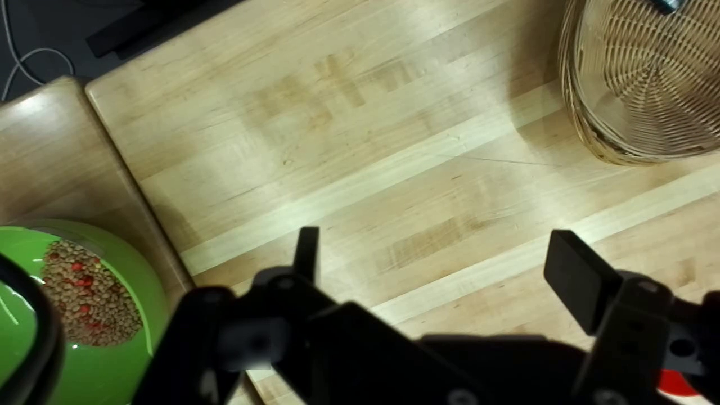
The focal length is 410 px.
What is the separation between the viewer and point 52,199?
15.58 inches

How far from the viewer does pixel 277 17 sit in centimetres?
36.2

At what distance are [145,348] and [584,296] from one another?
41.3cm

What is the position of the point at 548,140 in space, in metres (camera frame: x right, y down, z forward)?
(0.175, -0.058, 0.385)

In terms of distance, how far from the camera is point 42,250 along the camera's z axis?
388mm

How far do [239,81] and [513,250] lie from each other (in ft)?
1.005

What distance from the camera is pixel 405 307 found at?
0.421 m

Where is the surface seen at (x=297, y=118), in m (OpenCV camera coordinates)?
(-0.059, -0.078, 0.380)

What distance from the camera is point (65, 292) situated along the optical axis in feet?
1.312

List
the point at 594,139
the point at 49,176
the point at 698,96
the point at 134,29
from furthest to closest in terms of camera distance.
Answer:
the point at 134,29
the point at 49,176
the point at 698,96
the point at 594,139

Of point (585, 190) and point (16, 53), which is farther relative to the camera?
point (16, 53)

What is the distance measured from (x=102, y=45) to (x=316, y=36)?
1191mm

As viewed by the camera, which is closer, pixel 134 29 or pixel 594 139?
pixel 594 139

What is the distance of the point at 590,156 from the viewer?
1.277ft

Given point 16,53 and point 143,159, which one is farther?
point 16,53

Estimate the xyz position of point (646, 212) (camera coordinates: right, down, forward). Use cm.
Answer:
(27.8, 1.0, 40.3)

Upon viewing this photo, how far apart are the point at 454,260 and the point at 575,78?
0.194 meters

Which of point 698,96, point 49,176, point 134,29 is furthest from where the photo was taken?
point 134,29

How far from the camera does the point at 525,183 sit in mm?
394

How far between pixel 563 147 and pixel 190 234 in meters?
0.366

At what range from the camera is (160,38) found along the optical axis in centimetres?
123.2

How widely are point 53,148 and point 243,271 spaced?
8.29 inches

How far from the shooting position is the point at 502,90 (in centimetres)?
37.5
